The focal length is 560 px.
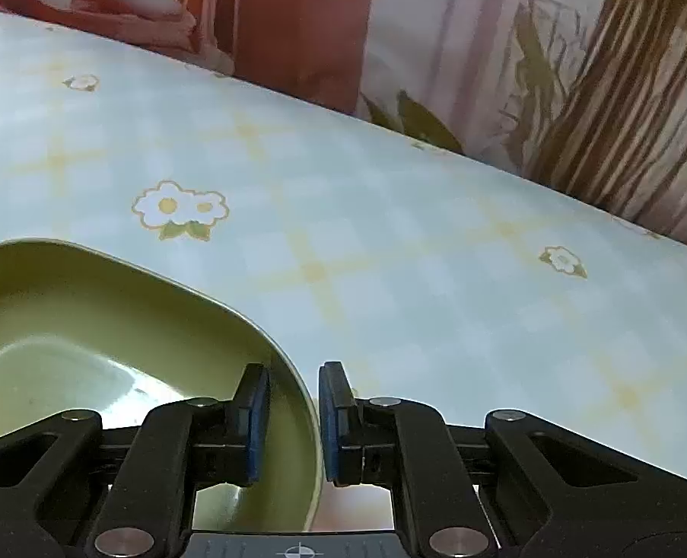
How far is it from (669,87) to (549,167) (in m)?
0.11

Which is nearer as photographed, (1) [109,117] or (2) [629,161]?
(1) [109,117]

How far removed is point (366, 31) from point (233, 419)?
12.87 inches

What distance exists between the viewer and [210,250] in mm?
253

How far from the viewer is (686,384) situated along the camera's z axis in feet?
0.79

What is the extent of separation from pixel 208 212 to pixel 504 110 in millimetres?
214

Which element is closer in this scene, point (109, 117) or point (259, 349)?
point (259, 349)

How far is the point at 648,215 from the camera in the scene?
1.150 feet

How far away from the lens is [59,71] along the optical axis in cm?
33.2

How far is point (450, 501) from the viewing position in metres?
0.07

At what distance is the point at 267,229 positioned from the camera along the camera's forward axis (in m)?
0.27

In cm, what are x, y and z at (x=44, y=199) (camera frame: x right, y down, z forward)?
(-15.0, -3.9, 25.7)

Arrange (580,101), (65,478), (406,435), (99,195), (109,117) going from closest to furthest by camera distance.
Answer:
(65,478) < (406,435) < (99,195) < (109,117) < (580,101)

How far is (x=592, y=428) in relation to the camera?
0.719ft

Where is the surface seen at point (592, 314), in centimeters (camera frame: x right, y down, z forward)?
(12.2, 1.8, 26.0)

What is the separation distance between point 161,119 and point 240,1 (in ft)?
0.47

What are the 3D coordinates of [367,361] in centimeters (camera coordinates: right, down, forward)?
(1.0, 3.3, 22.8)

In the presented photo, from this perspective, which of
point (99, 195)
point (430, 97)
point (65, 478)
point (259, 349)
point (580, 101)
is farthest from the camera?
point (430, 97)

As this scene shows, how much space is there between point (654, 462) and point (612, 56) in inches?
8.97

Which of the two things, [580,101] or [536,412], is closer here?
[536,412]

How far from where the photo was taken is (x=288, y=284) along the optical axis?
247mm

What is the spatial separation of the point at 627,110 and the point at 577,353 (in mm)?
173

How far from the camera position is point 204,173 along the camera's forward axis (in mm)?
285
